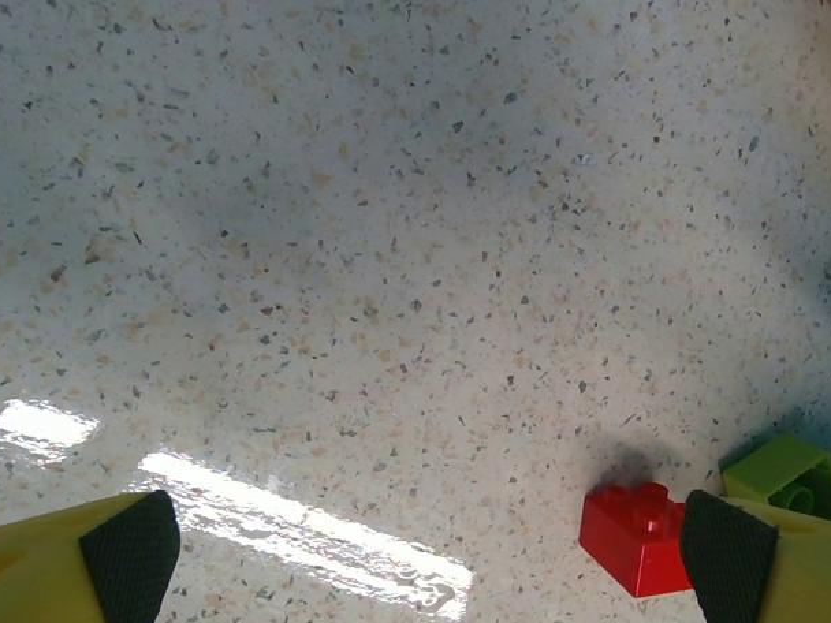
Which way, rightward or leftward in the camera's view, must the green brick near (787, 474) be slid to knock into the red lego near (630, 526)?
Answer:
leftward
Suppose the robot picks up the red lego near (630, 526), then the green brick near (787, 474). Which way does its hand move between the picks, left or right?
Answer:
right
